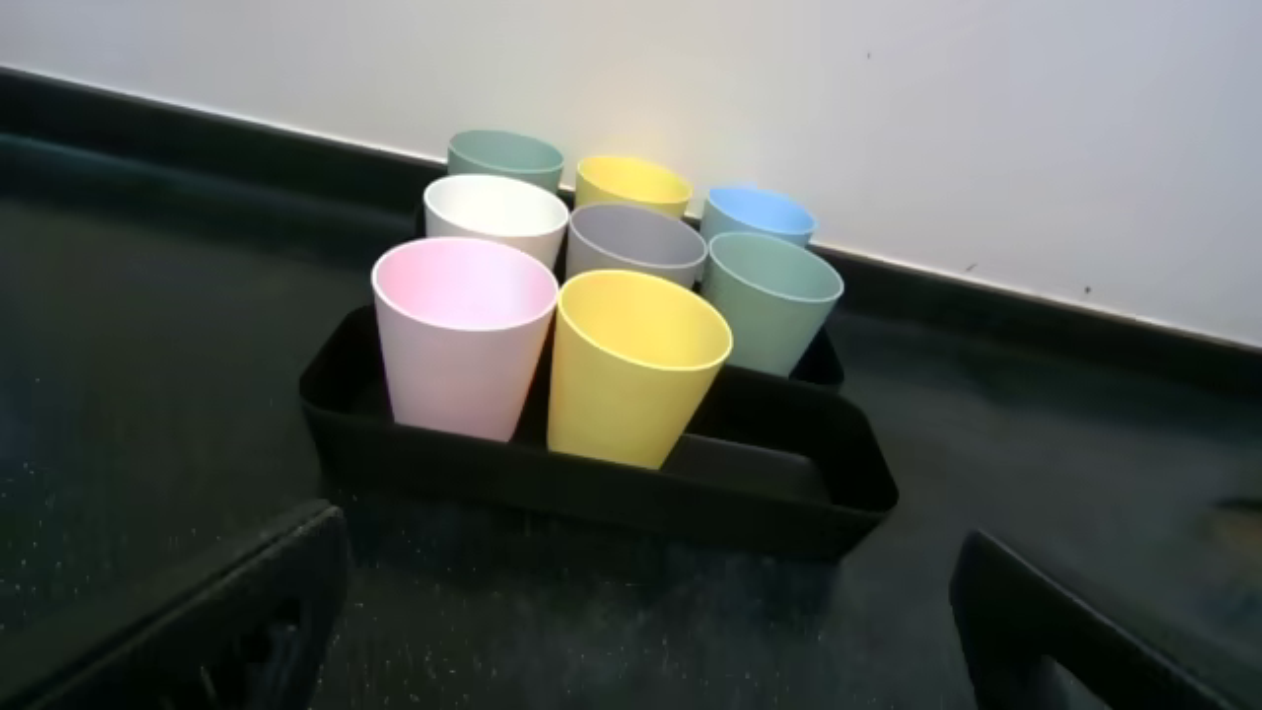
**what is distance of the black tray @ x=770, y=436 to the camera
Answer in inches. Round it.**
14 inches

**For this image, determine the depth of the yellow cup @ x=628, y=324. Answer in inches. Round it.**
13 inches

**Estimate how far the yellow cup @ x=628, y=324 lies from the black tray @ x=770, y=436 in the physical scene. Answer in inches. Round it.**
4 inches

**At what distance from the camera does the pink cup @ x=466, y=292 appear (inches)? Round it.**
12 inches

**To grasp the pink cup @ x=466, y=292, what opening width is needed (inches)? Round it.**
3 inches

